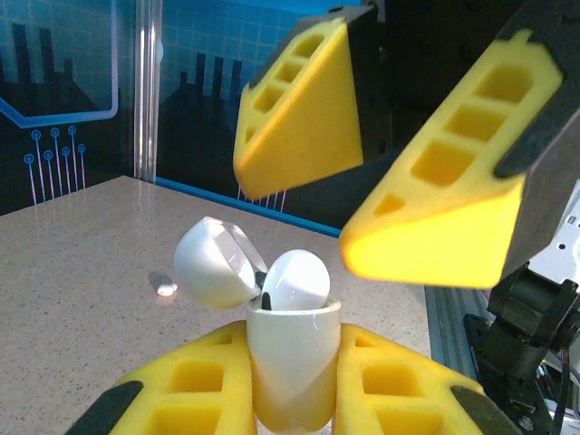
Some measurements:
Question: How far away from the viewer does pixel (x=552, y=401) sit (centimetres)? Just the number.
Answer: 42.4

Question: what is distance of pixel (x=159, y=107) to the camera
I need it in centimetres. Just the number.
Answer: 82.3

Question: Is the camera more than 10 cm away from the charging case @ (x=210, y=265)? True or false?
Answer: false

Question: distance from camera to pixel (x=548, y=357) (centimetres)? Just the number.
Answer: 48.2

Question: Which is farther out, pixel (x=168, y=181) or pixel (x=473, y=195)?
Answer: pixel (x=168, y=181)

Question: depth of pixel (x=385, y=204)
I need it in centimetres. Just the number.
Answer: 7.9

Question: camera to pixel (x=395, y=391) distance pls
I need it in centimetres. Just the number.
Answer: 6.9

